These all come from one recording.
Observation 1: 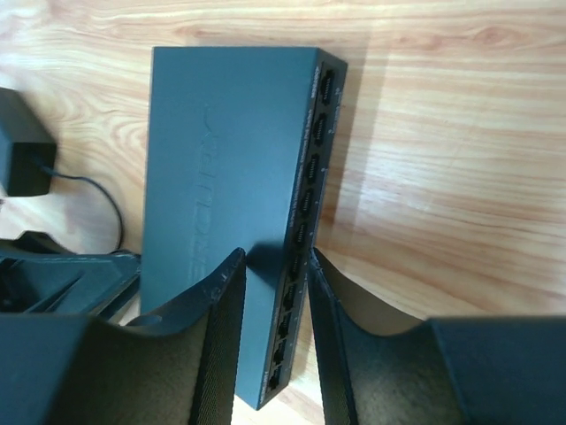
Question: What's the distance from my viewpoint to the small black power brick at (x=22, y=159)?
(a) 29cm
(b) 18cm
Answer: a

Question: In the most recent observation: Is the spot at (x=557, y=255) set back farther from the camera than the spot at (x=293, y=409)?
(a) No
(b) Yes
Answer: a

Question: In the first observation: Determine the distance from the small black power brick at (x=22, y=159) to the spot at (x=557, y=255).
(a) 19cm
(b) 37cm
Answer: b

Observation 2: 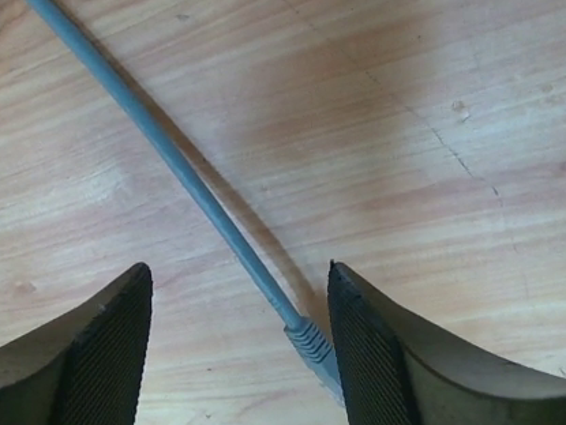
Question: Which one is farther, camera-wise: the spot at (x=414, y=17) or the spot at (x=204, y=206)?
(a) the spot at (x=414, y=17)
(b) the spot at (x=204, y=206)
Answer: b

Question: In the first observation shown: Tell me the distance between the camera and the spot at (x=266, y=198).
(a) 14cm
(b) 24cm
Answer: a

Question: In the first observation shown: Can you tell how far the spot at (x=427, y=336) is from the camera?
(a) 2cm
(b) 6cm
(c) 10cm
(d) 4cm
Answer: d

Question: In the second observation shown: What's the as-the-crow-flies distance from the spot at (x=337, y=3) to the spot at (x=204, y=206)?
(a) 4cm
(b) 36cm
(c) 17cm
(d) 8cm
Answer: d

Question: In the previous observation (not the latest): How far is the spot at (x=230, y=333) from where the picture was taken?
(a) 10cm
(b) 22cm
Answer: a

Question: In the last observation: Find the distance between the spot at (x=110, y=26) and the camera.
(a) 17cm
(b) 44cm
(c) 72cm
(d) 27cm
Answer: a

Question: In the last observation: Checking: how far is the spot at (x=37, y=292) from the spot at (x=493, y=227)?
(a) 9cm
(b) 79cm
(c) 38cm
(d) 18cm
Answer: d

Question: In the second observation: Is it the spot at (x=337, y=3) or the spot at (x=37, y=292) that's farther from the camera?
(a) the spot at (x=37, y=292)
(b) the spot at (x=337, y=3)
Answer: a

